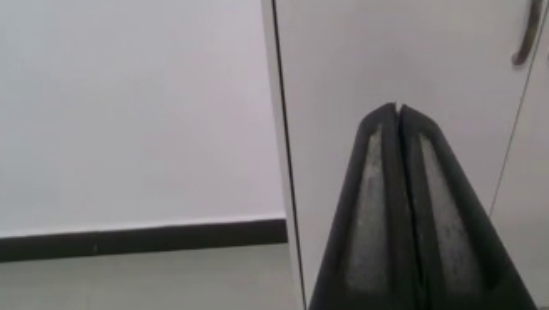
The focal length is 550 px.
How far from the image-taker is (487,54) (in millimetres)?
479

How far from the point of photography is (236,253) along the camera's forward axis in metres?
1.079

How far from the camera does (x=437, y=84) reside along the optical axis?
50.1 centimetres

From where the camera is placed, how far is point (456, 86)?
0.503 meters

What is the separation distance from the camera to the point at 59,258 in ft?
3.639

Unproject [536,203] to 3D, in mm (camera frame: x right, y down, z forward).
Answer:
(318, 59, 629)

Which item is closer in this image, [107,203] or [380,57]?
[380,57]

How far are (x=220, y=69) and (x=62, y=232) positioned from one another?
1.560 ft

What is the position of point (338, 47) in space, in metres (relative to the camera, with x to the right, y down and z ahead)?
(0.056, -0.093, 0.471)

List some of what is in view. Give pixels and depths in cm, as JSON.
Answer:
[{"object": "cabinet", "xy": [404, 7], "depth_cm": 44.6}]

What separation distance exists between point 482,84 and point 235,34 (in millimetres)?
385

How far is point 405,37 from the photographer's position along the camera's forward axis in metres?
0.465

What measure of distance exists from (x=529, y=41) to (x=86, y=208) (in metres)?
0.818

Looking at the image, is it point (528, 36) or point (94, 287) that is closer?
point (528, 36)

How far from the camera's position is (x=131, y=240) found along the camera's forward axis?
1076 mm

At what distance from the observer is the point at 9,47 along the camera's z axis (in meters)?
0.802

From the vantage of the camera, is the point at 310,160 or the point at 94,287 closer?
the point at 310,160

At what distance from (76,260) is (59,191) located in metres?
0.175
